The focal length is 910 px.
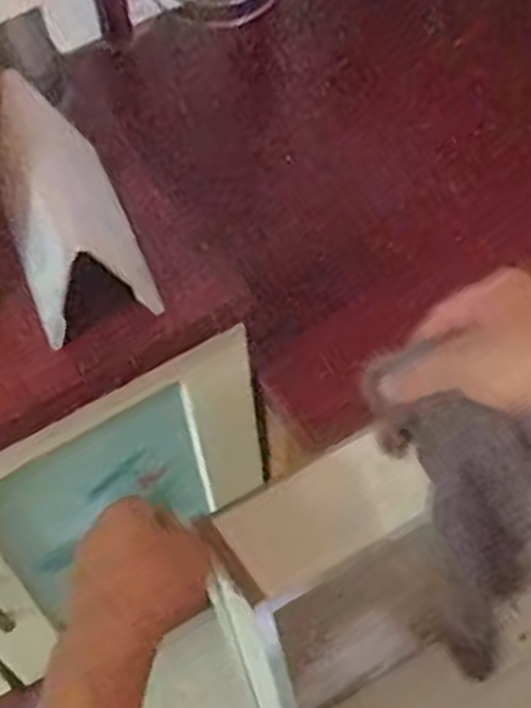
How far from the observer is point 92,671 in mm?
378

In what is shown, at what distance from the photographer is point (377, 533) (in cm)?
53.8

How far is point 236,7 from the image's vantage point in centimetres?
88.3

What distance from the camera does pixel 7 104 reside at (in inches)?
22.52

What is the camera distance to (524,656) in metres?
0.848

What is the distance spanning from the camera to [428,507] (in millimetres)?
531

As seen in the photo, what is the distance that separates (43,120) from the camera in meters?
0.578

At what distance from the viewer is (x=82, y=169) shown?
1.883 ft
